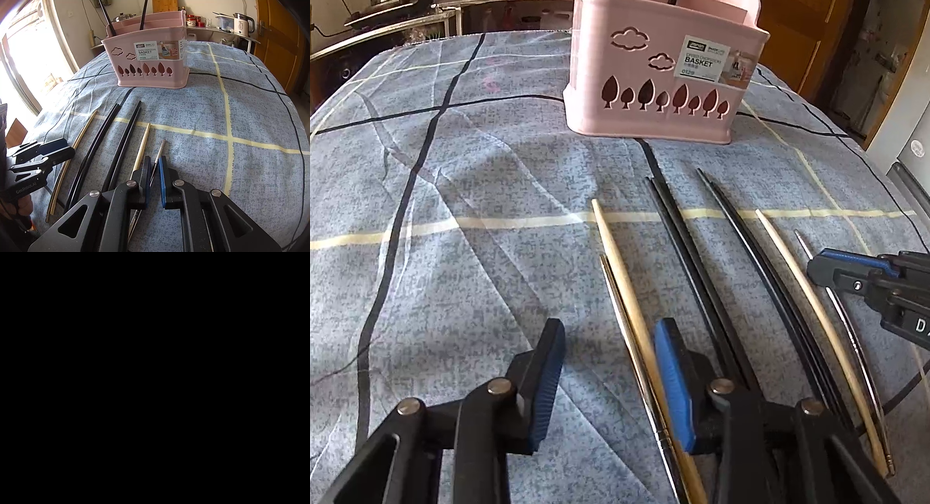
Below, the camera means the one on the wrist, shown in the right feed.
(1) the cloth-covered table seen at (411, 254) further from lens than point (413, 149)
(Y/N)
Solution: N
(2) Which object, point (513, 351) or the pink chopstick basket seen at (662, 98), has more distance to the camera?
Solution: pink chopstick basket seen at (662, 98)
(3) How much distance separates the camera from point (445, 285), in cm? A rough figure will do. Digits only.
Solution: 13
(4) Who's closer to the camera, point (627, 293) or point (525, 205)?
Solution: point (627, 293)
